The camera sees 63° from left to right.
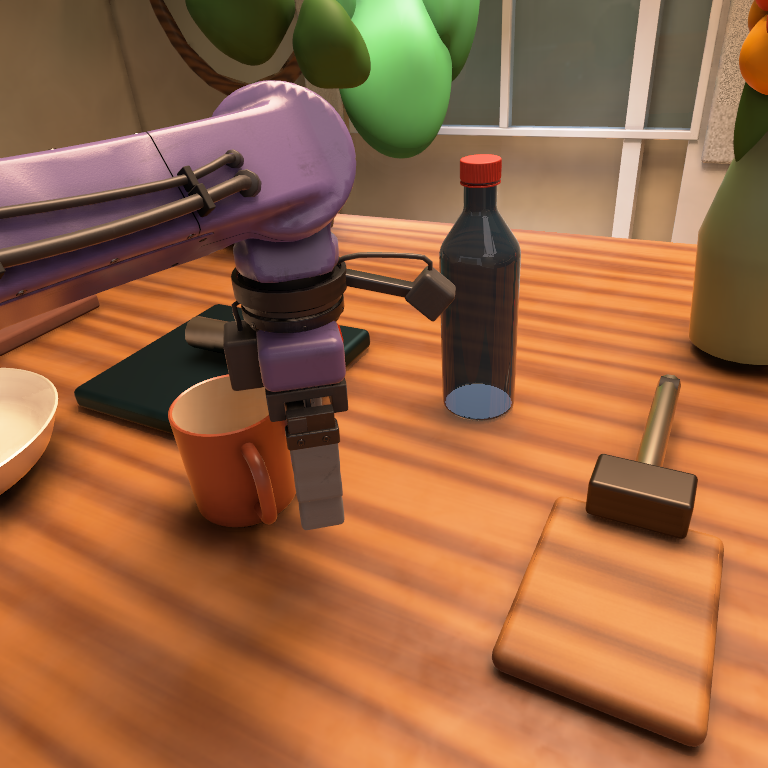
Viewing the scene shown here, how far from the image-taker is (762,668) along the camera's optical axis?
1.235ft

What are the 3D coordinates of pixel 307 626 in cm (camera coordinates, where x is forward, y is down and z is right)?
(42.4, 16.4, -5.2)

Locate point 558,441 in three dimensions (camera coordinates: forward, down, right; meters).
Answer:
(0.577, 0.053, 0.160)

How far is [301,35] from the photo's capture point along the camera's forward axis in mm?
925

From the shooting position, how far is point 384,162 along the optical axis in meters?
2.86

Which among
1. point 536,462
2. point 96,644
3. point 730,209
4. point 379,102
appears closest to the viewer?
point 96,644

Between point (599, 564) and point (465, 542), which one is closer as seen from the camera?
point (599, 564)

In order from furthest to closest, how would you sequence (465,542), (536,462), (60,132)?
(60,132), (536,462), (465,542)

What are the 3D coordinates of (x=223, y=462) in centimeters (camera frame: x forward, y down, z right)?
(47.0, 5.9, -12.0)

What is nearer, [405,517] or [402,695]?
[402,695]

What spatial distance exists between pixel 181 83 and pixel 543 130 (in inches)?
74.98

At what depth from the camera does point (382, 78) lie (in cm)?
187.1

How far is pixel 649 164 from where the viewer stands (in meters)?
2.32

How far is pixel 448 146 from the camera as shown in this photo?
2685mm

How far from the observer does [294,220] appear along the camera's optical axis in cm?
32.6

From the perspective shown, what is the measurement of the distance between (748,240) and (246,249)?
0.48m

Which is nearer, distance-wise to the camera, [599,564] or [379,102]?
[599,564]

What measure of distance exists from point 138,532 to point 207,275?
22.89 inches

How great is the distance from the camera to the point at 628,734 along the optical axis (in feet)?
1.15

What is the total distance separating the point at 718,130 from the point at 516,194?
80.1cm

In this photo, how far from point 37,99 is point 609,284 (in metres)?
3.03

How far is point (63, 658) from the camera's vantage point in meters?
0.42

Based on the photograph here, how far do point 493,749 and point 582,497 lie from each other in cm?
22.3
